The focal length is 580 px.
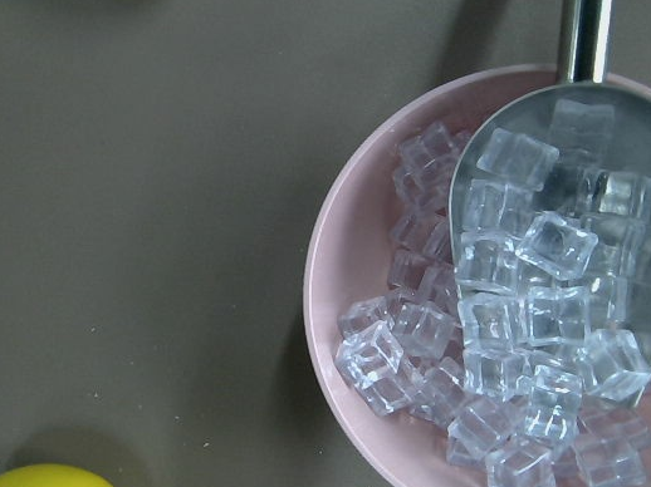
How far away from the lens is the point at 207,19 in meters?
0.36

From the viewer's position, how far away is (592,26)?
22.9 centimetres

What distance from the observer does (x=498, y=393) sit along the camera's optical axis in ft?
0.83

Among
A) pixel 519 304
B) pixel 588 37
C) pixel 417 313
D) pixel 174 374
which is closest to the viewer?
pixel 588 37

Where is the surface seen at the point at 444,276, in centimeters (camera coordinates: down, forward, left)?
(1.7, 29.3, -6.0)

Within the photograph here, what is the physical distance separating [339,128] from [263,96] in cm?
5.2

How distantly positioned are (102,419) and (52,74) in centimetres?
21.8

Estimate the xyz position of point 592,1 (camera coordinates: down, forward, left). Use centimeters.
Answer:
(-9.4, 22.8, -10.4)

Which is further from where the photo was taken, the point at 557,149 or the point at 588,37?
the point at 557,149

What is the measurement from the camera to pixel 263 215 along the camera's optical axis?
1.157 ft

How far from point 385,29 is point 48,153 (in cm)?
22.3

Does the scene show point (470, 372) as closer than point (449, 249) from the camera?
Yes

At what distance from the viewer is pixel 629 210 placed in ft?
0.82

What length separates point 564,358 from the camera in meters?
0.25

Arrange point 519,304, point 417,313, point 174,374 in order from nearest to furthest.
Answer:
point 519,304
point 417,313
point 174,374

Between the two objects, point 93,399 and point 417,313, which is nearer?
point 417,313

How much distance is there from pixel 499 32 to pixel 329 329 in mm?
213

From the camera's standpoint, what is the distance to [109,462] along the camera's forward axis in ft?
1.14

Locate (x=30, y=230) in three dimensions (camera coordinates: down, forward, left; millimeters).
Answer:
(-8, 359, 184)

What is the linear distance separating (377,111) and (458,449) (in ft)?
0.65

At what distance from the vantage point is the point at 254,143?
35.6 centimetres

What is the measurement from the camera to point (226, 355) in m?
0.35

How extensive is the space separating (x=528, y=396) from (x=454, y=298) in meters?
0.06
